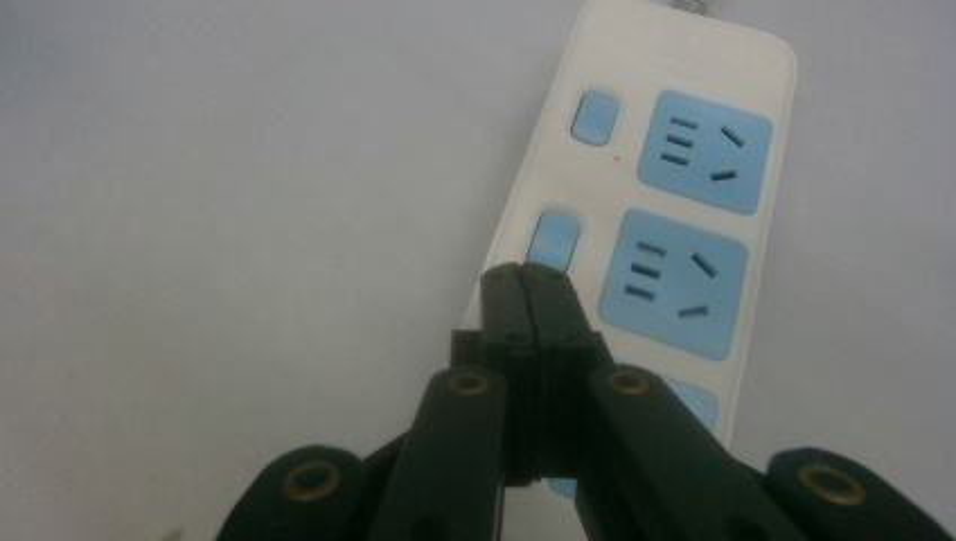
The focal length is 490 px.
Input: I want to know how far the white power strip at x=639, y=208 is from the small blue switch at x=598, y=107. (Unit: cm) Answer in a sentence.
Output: The distance of the white power strip at x=639, y=208 from the small blue switch at x=598, y=107 is about 3.5 centimetres.
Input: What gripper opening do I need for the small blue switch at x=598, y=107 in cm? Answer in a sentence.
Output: The small blue switch at x=598, y=107 measures 1.1 centimetres across.
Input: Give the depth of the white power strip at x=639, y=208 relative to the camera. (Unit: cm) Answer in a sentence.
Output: The depth of the white power strip at x=639, y=208 is 13.5 centimetres.
